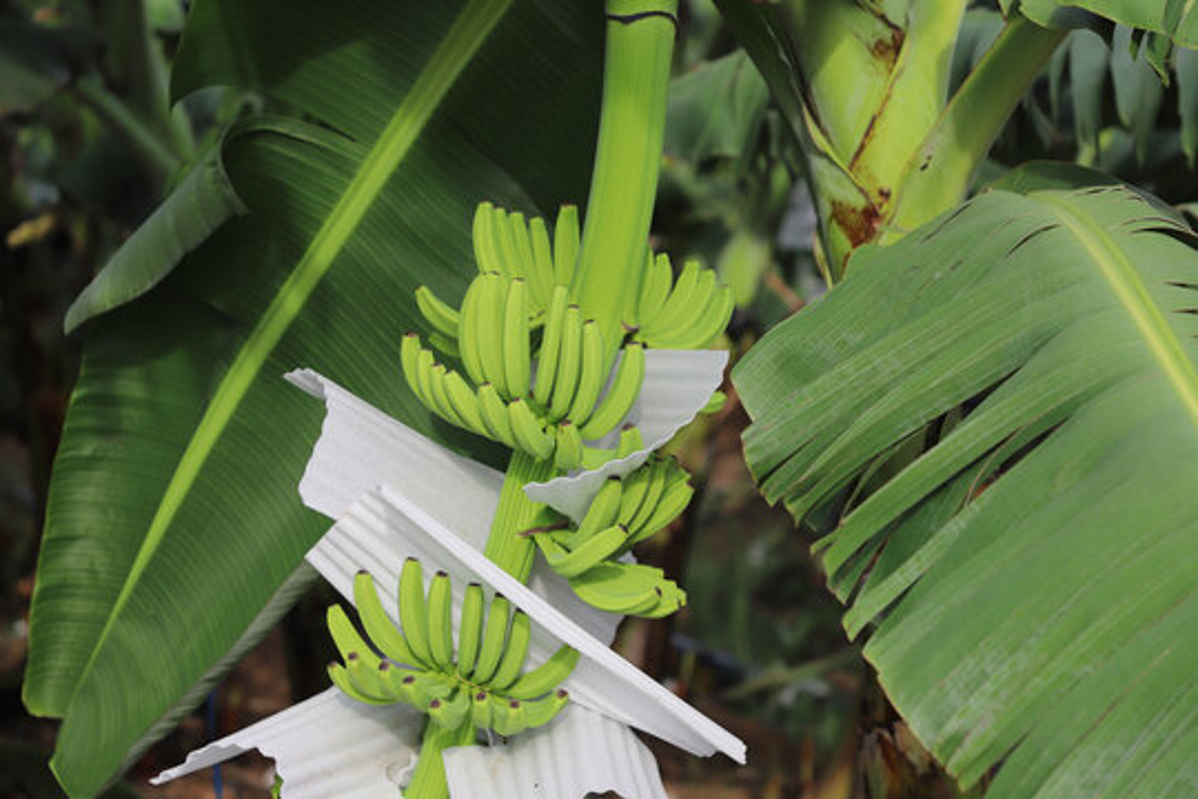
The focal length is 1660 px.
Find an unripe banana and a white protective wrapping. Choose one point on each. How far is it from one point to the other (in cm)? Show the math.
Unripe banana: at (515, 340), depth: about 180.8 cm
White protective wrapping: at (549, 624), depth: about 175.1 cm
Difference across the image: about 30.4 cm
Depth difference = 180.8 - 175.1 = 5.7 cm
Straight-line distance = sqrt(difference across the image^2 + depth difference^2) = sqrt(30.4^2 + 5.7^2) = 30.9 cm
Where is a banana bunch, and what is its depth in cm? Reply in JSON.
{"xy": [442, 664], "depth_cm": 180.2}
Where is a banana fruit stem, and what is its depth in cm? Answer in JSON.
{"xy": [518, 516], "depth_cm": 185.9}
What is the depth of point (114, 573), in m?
2.236
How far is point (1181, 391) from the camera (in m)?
1.677
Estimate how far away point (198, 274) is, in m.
2.276
